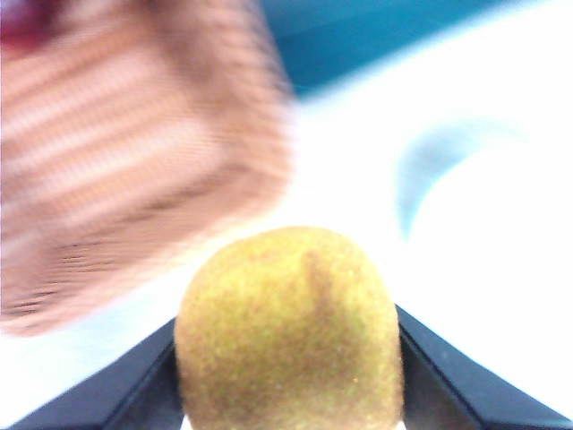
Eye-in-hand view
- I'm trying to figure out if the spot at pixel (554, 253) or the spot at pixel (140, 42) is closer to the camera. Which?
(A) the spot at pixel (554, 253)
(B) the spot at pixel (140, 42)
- (B)
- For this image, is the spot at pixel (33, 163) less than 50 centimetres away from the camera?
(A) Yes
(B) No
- (A)
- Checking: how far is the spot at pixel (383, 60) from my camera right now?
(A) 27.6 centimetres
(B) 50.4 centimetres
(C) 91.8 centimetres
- (A)
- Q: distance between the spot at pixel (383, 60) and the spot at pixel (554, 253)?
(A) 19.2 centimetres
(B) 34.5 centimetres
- (A)
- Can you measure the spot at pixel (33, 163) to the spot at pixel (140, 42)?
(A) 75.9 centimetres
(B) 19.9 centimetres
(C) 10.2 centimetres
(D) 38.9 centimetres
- (C)
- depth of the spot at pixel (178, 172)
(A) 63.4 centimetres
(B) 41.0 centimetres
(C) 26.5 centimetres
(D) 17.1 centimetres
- (C)
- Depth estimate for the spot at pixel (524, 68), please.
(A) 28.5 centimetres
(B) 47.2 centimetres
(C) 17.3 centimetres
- (A)
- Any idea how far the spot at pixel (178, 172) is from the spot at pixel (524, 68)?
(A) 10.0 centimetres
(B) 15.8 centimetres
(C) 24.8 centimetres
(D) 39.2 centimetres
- (C)
